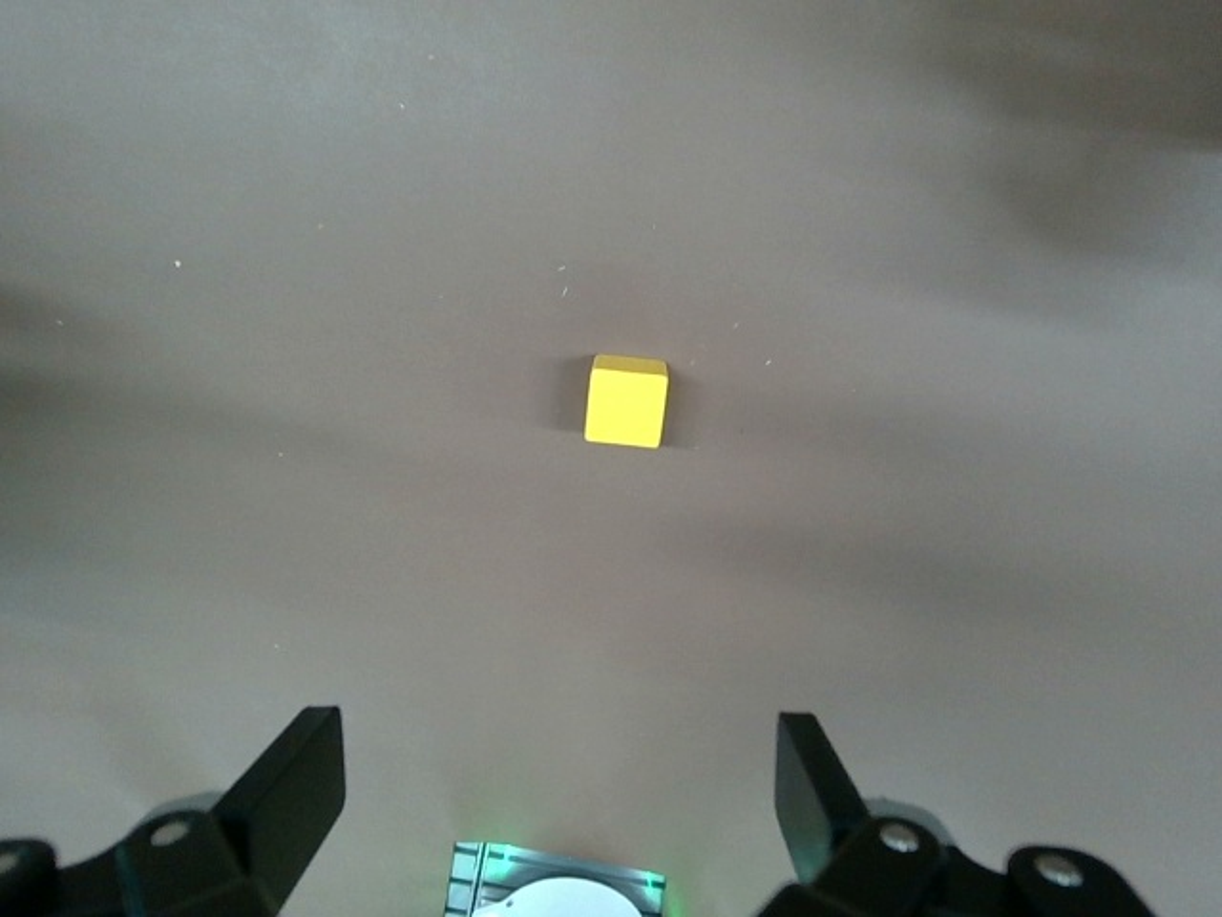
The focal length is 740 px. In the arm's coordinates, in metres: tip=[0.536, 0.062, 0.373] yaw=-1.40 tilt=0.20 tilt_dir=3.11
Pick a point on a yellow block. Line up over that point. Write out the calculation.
Yellow block: at (625, 411)
Spot straight below the gripper: (614, 398)
Error right in the image ~ 0.007 m
Error up in the image ~ -0.009 m
Image right, in the arm's axes = (cos(yaw), sin(yaw)) = (cos(-1.40), sin(-1.40)) = (0.170, -0.985)
Image up, in the arm's axes = (-sin(yaw), cos(yaw)) = (0.985, 0.170)
Move = error right * image right + error up * image up = 0.007 * (0.170, -0.985) + (-0.009) * (0.985, 0.170) = (-0.008, -0.008) m
New position = tip + move = (0.536, 0.062) + (-0.008, -0.008) = (0.528, 0.054) m
Length of the move = sqrt((-0.008)**2 + (-0.008)**2) = 0.011 m
Already lined up (within 0.02 m)? 0.011 < 0.02, so yes
